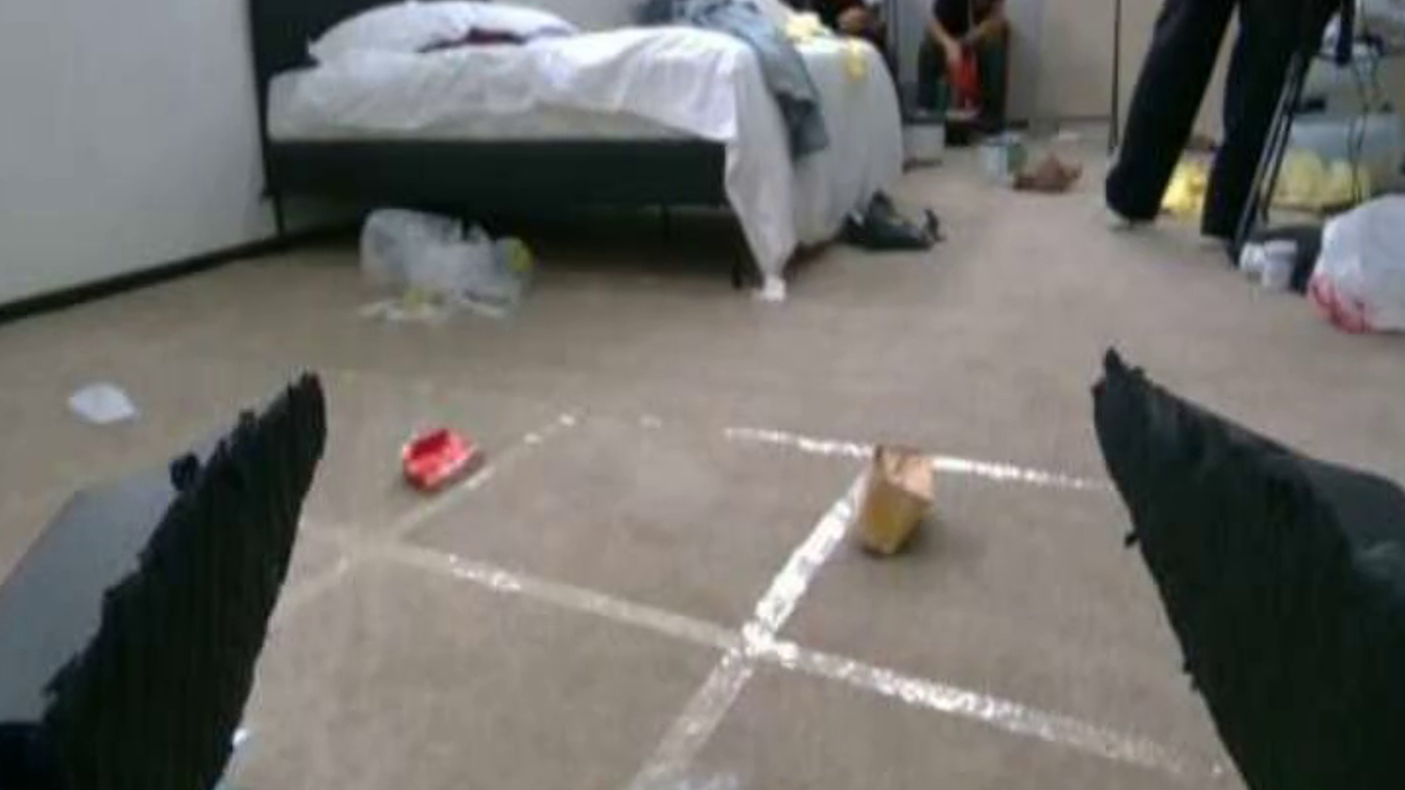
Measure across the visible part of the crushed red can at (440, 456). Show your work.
True size: about 12.6 cm
Opposite edges: (406, 474), (470, 442)
Apparent size = sqrt((470 - 406)^2 + (474 - 442)^2) = 72 px
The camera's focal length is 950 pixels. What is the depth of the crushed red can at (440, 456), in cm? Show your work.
Distance from the camera = focal length * true size / apparent size = 950 * 12.6 / 72 = 166.2 cm
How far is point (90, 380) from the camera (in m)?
2.270
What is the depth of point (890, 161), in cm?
385.9
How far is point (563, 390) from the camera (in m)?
2.045
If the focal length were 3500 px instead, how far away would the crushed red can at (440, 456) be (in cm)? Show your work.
Distance from the camera = focal length * true size / apparent size = 3500 * 12.6 / 72 = 612.5 cm
